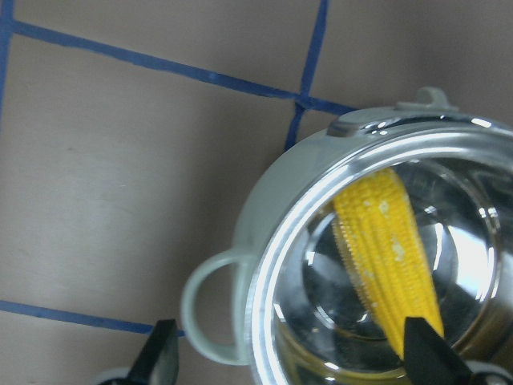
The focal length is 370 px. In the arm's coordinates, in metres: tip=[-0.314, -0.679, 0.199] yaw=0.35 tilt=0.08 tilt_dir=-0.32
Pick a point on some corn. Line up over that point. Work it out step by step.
Corn: at (374, 228)
Where the gripper would land: (273, 274)
Error right in the image ≈ 0.080 m
Error up in the image ≈ 0.010 m
Image right, in the arm's axes = (cos(yaw), sin(yaw)) = (cos(0.35), sin(0.35)) = (0.939, 0.343)
Image up, in the arm's axes = (-sin(yaw), cos(yaw)) = (-0.343, 0.939)
Move = error right × image right + error up × image up = 0.080 × (0.939, 0.343) + 0.010 × (-0.343, 0.939) = (0.072, 0.037) m
Target = tip + move = (-0.314, -0.679) + (0.072, 0.037) = (-0.242, -0.642) m
Distance to move = √(0.072² + 0.037²) = 0.081 m
Lined up before moving (within 0.02 m)? 0.081 ≥ 0.02, so no
